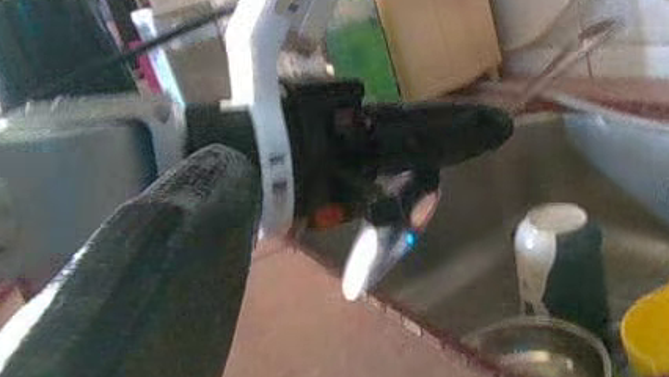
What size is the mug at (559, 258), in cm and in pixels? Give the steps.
Actual span: about 10.4 cm
Edge pixels: (554, 203), (565, 320)
Span in pixels = sqrt((565 - 554)^2 + (320 - 203)^2) = 118 px
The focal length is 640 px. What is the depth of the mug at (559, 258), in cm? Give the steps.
Depth = focal length * actual span / span in pixels = 640 * 10.4 / 118 = 56.4 cm
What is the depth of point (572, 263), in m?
0.538
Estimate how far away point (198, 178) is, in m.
0.086
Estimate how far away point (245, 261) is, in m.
0.093
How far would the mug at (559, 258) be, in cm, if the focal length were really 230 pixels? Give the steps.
Depth = focal length * actual span / span in pixels = 230 * 10.4 / 118 = 20.3 cm
